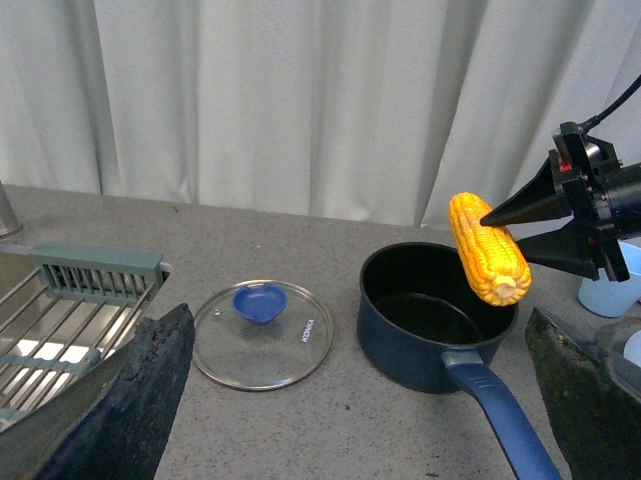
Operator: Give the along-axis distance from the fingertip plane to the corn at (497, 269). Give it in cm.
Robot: 18 centimeters
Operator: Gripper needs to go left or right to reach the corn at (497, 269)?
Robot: right
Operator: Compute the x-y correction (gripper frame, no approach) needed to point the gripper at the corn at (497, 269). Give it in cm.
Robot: right 13 centimeters; down 10 centimeters
